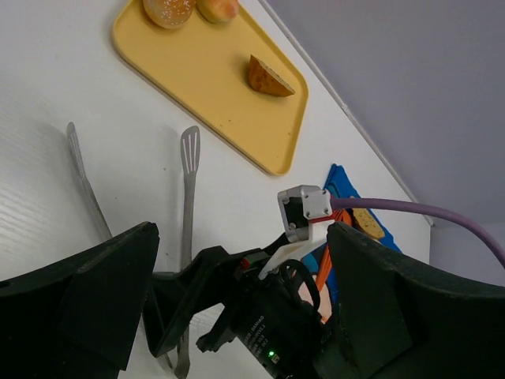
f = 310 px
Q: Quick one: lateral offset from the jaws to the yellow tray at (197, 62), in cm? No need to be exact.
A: 7 cm to the left
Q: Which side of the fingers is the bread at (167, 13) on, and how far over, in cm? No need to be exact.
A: 10 cm to the left
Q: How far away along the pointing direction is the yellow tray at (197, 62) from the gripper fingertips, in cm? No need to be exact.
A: Approximately 32 cm
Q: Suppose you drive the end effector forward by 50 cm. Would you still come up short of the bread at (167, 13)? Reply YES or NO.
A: NO
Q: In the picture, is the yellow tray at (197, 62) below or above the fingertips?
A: Above
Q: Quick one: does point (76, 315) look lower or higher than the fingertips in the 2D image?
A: Lower
